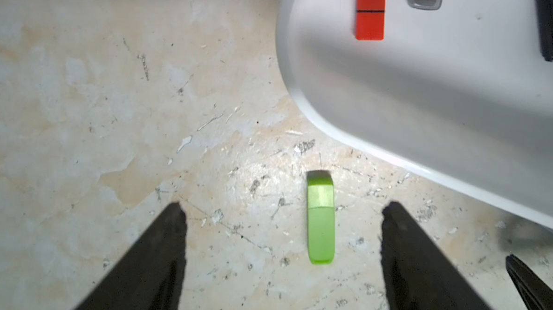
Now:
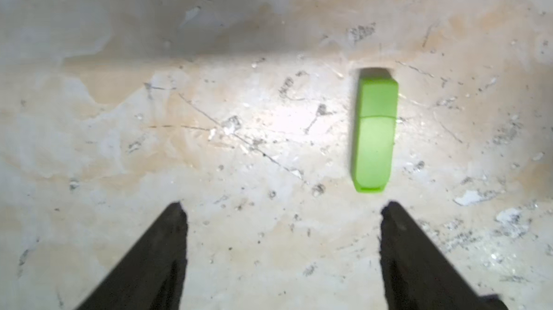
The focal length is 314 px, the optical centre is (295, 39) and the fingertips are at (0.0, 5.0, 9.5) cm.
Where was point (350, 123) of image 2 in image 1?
[303, 211]
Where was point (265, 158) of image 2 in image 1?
[243, 239]
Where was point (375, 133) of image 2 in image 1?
[321, 219]
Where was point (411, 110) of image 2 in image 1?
[348, 199]
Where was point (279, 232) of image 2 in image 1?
[257, 296]
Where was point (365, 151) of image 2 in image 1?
[315, 233]
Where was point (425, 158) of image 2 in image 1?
[364, 235]
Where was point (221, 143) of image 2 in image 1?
[211, 229]
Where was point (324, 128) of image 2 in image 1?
[284, 215]
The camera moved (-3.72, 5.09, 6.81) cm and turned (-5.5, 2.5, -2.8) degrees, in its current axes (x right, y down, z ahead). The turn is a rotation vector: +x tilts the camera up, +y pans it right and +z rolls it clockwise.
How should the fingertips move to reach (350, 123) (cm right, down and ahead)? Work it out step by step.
Match in image 1: (303, 211)
Lens distortion: small
With the camera's turn undone = (303, 211) rotated by (5.5, -2.5, 2.8) degrees = (282, 174)
Parallax in x = 282 - 350 = -68 px
Pixels from centre = 282 - 295 = -13 px
Depth = (focal length · move right - pixels from centre · move ahead) / parallax = (314 · (-3.72) - (-13) · 6.81) / (-68) = (-1168.08 - (-88.53)) / (-68) = -1079.55 / (-68) = 15.9 cm
Right of the camera ≈ 2.7 cm
Down from the camera ≈ 4.0 cm
From the fingertips = (right, down, depth) - fingertips = (2.7, 4.0, 15.9) - (0.0, 5.0, 9.5) = (2.7, -1.0, 6.4) cm
Is that point where the fingertips would close? no
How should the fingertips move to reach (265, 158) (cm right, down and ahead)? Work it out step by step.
Match in image 1: (243, 239)
Lens distortion: small
With the camera's turn undone = (243, 239) rotated by (5.5, -2.5, 2.8) degrees = (223, 198)
Parallax in x = 223 - 265 = -42 px
Pixels from centre = 223 - 295 = -72 px
Depth = (focal length · move right - pixels from centre · move ahead) / parallax = (314 · (-3.72) - (-72) · 6.81) / (-42) = (-1168.08 - (-490.32)) / (-42) = -677.76 / (-42) = 16.1 cm
Right of the camera ≈ -1.6 cm
Down from the camera ≈ 5.8 cm
From the fingertips = (right, down, depth) - fingertips = (-1.6, 5.8, 16.1) - (0.0, 5.0, 9.5) = (-1.6, 0.8, 6.6) cm
Is that point where the fingertips would close? no
